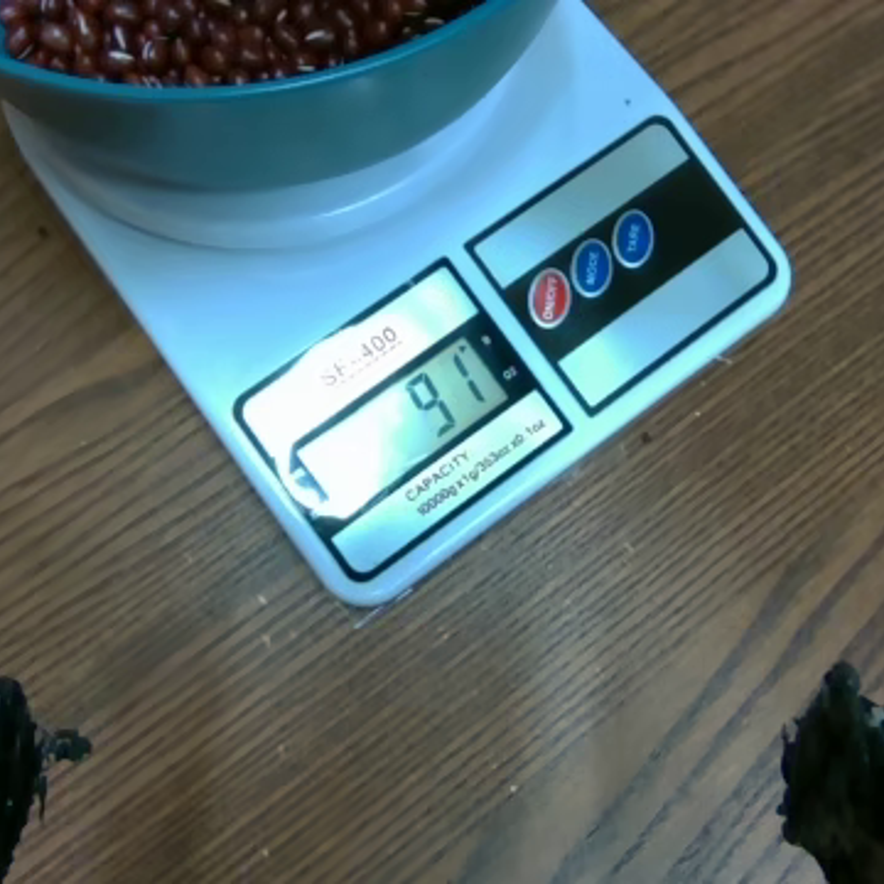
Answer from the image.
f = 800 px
Centering the tool tip on the scale at <674, 281> calls for a sideways translation of 0.065 m to the right.
To be level with the scale at <674, 281>, the gripper must still advance 0.139 m.
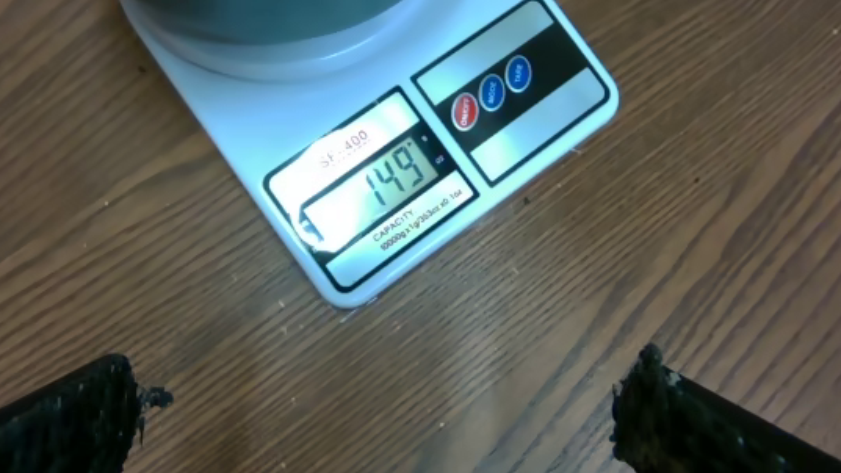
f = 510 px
Centering the tool tip on the flat white square kitchen scale at <552, 94> calls for a sideways translation of 0.069 m to the right.
To be level with the display strip at <390, 177>, the gripper must still advance 0.117 m.
